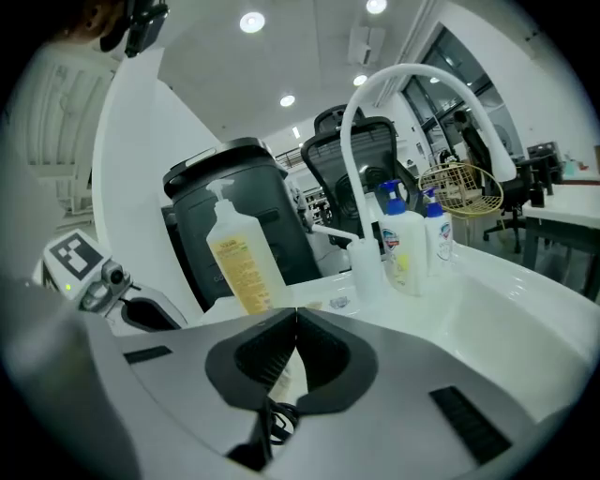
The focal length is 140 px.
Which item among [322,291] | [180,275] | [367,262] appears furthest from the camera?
[180,275]

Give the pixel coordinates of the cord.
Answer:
(279, 417)

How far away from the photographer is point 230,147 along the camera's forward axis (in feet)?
1.396

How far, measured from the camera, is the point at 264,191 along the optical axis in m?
0.526

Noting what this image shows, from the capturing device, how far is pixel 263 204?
0.525 meters

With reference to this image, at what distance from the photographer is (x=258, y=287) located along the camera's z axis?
0.250 m

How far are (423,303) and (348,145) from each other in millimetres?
302

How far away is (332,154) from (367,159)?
0.626 ft

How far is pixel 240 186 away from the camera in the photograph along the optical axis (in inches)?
19.76

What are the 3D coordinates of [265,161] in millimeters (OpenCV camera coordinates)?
(-139, -319, 533)

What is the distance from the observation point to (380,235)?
69.1 cm

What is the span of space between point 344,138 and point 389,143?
0.654 meters

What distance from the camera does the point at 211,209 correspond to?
49.1cm

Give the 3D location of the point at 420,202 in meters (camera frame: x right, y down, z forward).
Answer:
(0.881, -0.270, 0.830)

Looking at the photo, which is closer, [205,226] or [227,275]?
[227,275]

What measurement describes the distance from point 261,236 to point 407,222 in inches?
9.65

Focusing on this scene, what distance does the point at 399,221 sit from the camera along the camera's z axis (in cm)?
19.1

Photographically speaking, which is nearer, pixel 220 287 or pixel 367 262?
pixel 367 262
